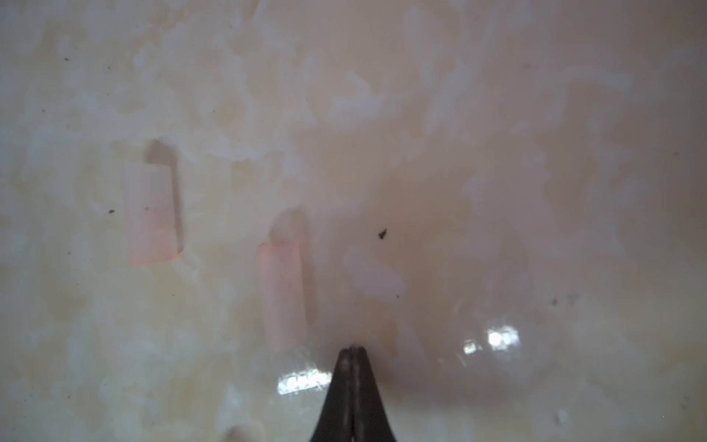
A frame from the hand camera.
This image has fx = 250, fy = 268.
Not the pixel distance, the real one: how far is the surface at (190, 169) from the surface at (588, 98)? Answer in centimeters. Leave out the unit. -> 14.3
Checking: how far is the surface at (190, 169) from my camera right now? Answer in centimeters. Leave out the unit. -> 10.1
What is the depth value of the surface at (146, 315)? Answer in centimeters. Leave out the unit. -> 11.2
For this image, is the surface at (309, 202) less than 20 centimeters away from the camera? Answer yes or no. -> Yes
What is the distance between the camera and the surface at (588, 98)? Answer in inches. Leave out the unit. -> 3.0
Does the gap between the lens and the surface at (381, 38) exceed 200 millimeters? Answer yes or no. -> No
